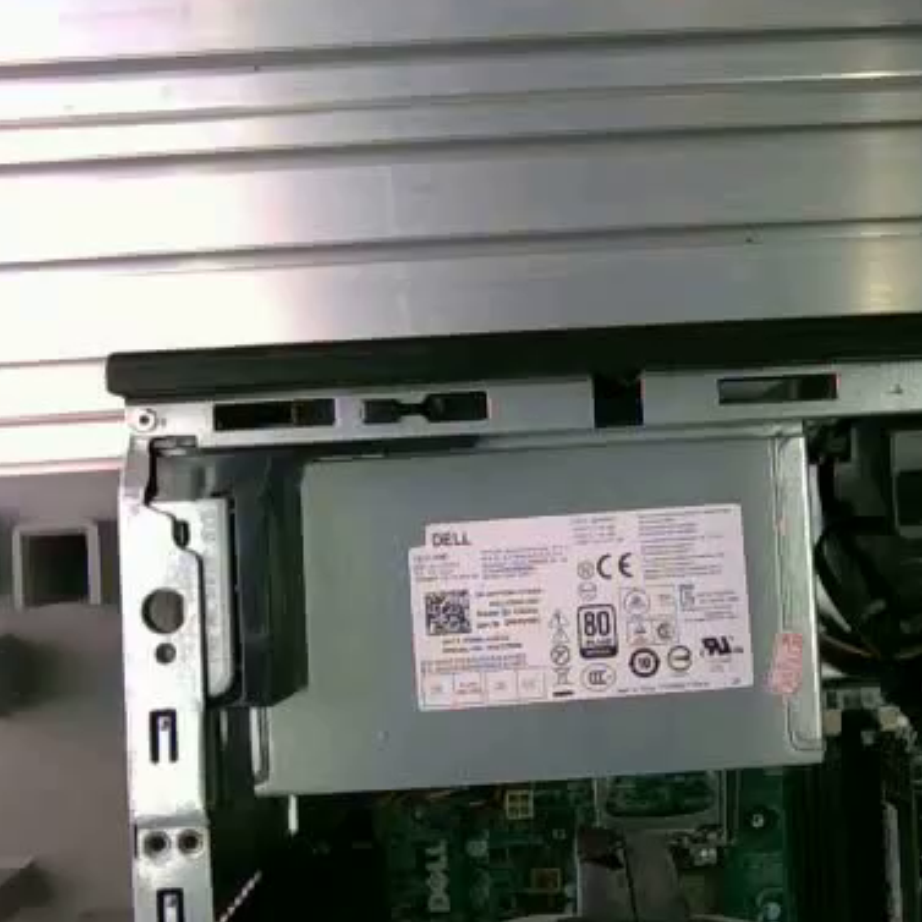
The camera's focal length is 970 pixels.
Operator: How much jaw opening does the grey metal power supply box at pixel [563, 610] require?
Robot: 3.0 inches
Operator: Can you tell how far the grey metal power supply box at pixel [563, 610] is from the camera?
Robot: 8.8 inches
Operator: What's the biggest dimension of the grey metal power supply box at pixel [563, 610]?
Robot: 4.6 inches
